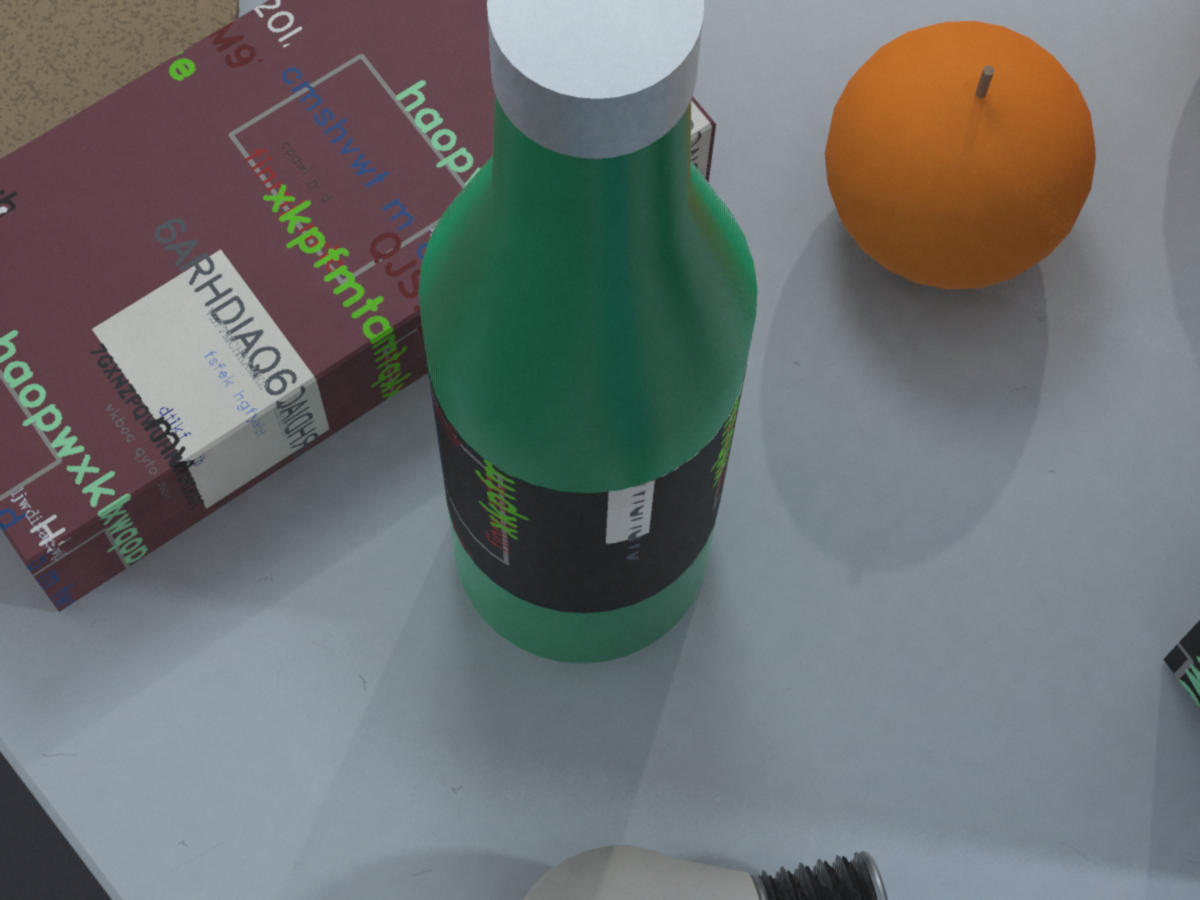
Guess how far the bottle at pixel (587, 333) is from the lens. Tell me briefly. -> Roughly 36.4 cm from the viewpoint.
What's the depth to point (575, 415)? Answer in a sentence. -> The camera is 37.9 cm from point (575, 415).
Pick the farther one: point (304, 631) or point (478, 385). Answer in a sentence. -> I'd go with point (304, 631).
